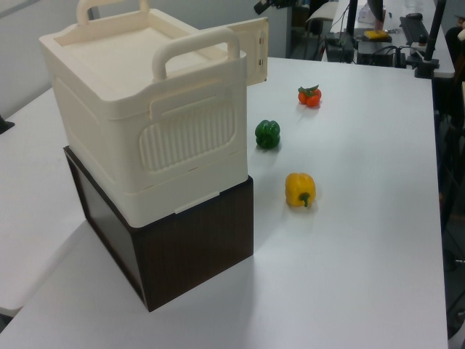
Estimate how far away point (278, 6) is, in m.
1.12
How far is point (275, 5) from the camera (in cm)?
111.2
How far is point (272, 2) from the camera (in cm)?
110.4
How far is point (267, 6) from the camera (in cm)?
110.7
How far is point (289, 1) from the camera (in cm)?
112.1
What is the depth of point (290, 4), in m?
1.12
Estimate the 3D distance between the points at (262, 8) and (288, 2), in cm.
7.0
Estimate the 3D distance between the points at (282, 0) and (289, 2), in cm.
2.8
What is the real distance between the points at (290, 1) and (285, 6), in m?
0.02
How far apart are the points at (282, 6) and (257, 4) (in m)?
0.06
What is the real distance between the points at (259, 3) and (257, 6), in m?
0.009
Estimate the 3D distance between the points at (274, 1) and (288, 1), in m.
0.04
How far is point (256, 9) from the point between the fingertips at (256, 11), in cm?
0.7
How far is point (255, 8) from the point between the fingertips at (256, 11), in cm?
0.8
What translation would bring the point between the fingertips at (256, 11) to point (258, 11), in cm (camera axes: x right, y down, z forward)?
0.5, 0.6, -1.0
